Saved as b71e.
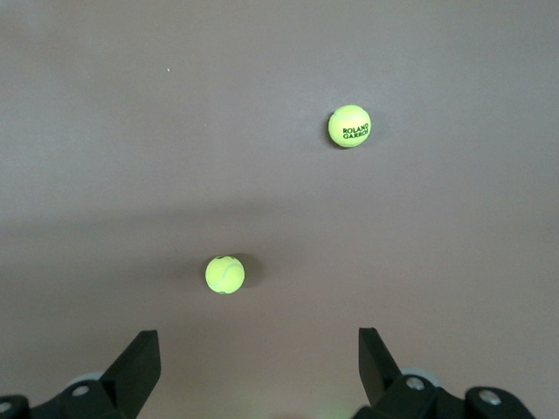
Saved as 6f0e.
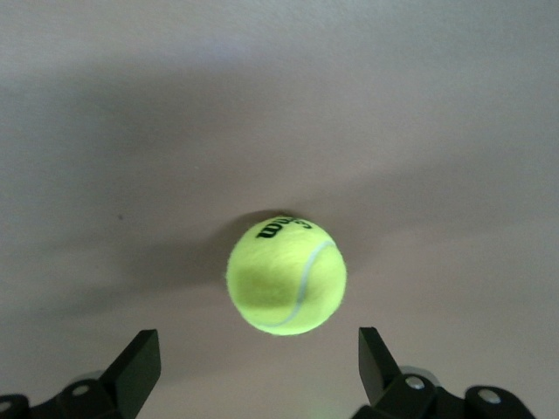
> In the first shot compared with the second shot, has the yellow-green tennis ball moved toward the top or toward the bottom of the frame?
Toward the top
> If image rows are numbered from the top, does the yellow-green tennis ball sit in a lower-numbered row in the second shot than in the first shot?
No
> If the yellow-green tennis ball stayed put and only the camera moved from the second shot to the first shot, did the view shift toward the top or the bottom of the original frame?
The bottom
